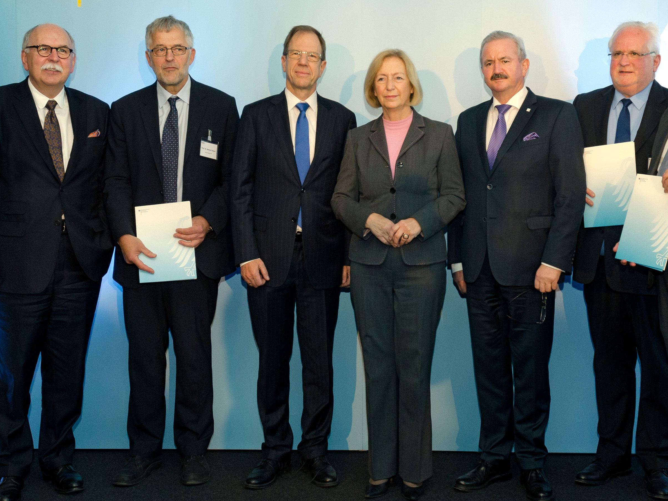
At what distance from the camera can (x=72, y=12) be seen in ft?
11.8

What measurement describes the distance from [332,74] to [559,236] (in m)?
1.46

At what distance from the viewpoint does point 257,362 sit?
3.88m

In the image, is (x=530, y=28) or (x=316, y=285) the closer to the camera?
(x=316, y=285)

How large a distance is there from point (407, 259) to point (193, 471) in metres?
1.41

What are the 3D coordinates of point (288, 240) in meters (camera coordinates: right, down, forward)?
(-0.21, -0.05, 3.23)

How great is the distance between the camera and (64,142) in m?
3.07

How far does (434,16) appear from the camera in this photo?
12.7 feet

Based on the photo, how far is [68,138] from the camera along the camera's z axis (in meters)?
3.09

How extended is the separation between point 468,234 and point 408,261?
401 mm

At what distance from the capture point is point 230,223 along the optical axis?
11.0 feet

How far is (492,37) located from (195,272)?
171cm

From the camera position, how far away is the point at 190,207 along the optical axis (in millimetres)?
3157

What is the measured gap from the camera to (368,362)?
3.23 meters

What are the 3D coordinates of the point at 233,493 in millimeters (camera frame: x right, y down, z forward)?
(-458, 1098, 3234)

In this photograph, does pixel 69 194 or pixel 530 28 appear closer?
pixel 69 194

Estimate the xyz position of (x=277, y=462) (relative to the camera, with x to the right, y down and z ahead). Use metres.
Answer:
(-0.27, 1.00, 3.40)

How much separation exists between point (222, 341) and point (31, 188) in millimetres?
1365

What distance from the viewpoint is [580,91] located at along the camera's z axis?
157 inches

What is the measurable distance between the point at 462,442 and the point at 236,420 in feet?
3.99

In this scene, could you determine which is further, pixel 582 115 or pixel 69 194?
pixel 582 115
